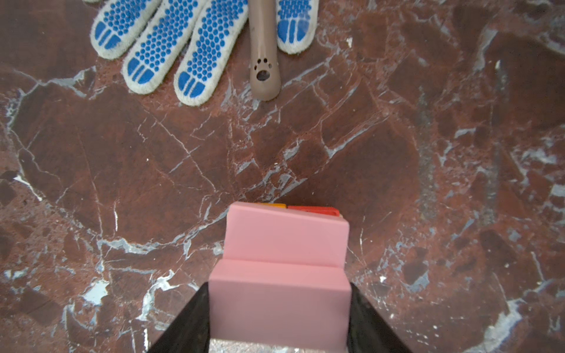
1. Guess the length of the pink wood block at [269, 234].
a. 114 mm
b. 60 mm
b
